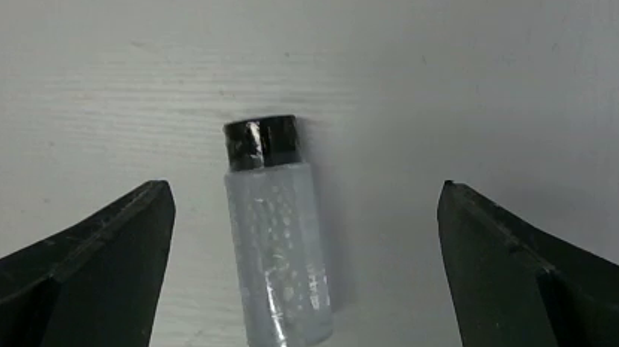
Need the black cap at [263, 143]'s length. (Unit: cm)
It comes to about 3 cm.
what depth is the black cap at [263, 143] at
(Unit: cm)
23 cm from the camera.
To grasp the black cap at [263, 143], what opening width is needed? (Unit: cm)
About 2 cm across.
